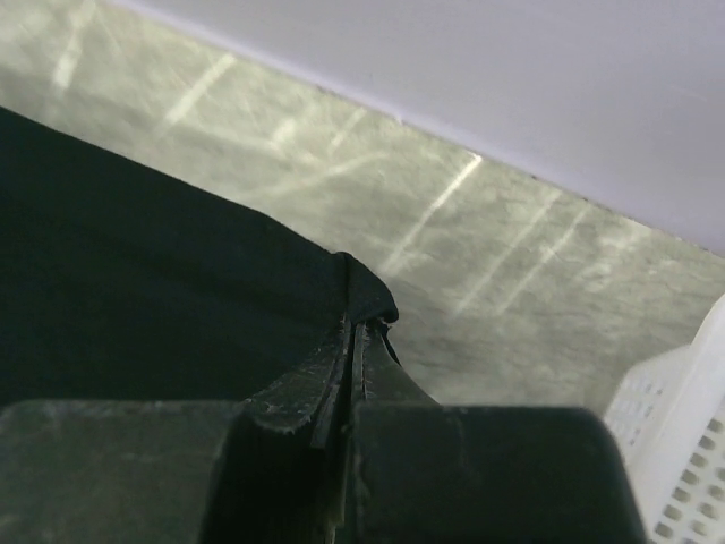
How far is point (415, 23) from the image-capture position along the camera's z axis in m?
0.25

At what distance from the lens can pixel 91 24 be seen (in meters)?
0.26

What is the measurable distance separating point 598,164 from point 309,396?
21.5 centimetres

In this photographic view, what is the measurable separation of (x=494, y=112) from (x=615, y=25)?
0.08 m

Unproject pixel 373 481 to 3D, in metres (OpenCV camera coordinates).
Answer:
(0.000, 0.015, 0.031)

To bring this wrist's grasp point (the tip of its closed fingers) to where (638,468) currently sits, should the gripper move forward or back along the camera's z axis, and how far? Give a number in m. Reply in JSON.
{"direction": "back", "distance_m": 0.026}

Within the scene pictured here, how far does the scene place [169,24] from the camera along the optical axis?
0.830ft

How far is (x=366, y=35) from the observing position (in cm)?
24.8

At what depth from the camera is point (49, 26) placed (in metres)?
0.26

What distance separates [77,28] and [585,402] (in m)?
0.35

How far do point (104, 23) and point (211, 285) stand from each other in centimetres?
17.2

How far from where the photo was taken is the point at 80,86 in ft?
0.83

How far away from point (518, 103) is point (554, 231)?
0.238ft

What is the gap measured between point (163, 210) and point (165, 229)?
0.47 inches

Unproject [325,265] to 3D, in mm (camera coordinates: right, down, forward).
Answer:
(-23, -2, 222)

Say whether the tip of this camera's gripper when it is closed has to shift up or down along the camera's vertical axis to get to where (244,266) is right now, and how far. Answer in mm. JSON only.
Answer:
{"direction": "up", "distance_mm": 20}

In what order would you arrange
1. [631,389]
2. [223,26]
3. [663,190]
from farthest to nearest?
[223,26] > [663,190] > [631,389]

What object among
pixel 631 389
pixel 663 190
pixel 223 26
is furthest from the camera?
pixel 223 26

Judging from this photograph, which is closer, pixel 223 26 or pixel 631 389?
pixel 631 389

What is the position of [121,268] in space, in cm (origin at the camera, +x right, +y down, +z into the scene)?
(-12.5, -0.1, 22.2)

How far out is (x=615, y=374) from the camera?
8.97 inches

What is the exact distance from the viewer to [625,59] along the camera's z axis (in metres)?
0.24

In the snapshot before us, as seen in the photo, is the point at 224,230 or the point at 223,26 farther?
the point at 223,26

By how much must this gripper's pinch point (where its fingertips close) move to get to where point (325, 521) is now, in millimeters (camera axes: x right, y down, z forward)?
(-2, 23, -76)

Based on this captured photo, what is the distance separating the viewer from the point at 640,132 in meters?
0.23

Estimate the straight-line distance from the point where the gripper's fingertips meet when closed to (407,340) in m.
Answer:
0.09
